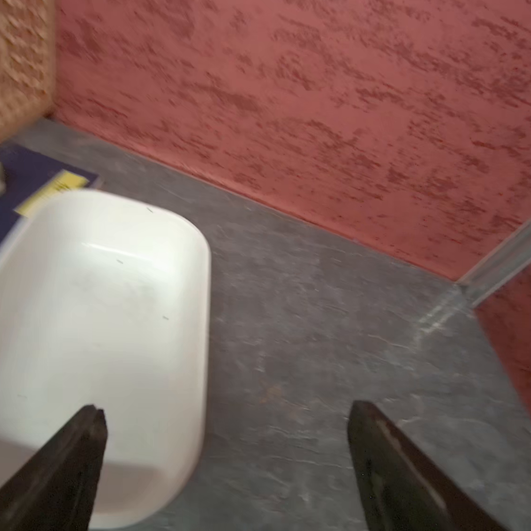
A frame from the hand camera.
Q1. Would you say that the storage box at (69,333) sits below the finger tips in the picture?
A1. No.

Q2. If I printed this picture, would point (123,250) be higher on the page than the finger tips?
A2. Yes.

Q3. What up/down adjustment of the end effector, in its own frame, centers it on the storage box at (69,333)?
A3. In the gripper's own frame, the vertical correction needed to align with the storage box at (69,333) is 10.2 cm down.

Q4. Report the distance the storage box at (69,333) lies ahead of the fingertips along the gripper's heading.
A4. Along where the gripper points, the separation between its tips and the storage box at (69,333) is 15.6 cm.

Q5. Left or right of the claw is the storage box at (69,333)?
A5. To grasp the storage box at (69,333), the jaws have to slide left.

